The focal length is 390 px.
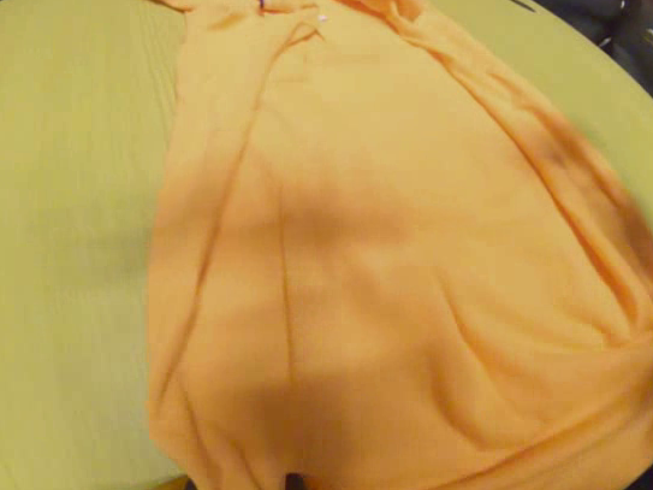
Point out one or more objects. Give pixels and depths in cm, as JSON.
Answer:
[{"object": "orange shirt", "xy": [367, 278], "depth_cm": 16.7}]

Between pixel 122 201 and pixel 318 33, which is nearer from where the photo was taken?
pixel 122 201

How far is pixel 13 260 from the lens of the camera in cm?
14.3

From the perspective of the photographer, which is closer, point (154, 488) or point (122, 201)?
point (154, 488)

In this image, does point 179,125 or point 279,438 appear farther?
point 179,125

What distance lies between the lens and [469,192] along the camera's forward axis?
201mm

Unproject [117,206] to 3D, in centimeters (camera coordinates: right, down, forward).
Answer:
(-9.8, -2.5, 16.4)

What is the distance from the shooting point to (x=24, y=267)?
0.143 metres

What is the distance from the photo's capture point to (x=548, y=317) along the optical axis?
178 mm

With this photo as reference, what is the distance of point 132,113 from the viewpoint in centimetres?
19.3

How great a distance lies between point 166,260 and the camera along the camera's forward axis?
6.06 inches

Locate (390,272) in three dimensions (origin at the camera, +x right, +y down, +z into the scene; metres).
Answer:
(0.029, 0.013, 0.170)

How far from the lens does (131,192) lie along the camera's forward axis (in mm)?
169

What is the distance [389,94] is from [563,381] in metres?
0.207

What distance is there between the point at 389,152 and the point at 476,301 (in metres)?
0.096

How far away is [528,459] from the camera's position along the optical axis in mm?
145

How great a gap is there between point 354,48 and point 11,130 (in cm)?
23.9

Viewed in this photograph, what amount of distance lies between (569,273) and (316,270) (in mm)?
149
